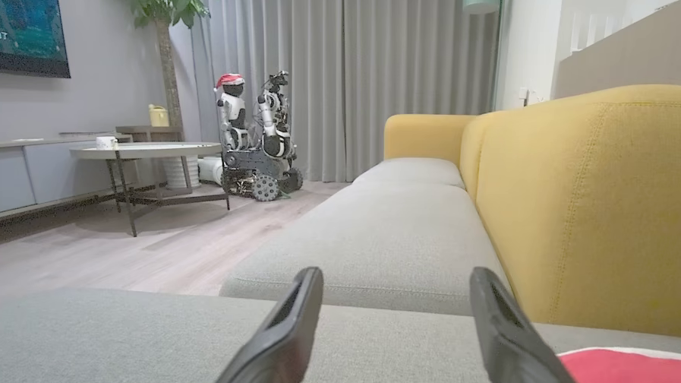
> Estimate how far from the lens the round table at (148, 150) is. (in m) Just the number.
2.17
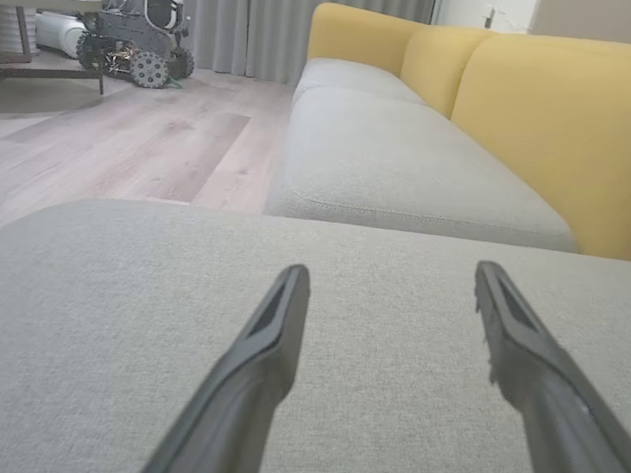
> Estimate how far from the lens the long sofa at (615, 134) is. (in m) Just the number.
0.69
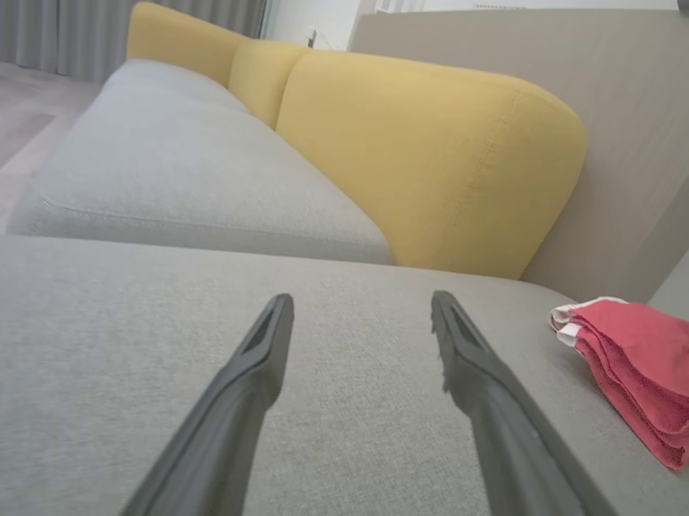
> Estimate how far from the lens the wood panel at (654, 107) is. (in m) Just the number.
0.62
